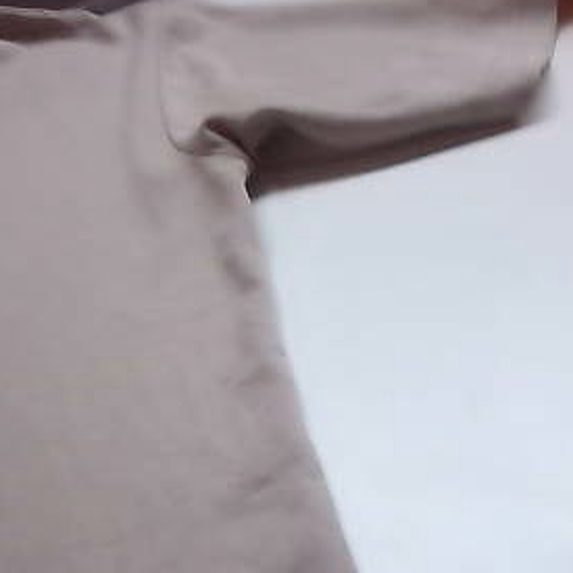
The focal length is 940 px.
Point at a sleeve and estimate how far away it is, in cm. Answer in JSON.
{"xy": [342, 78], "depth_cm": 51.6}
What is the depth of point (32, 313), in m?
0.408
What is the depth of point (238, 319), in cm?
38.5
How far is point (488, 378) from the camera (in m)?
0.342
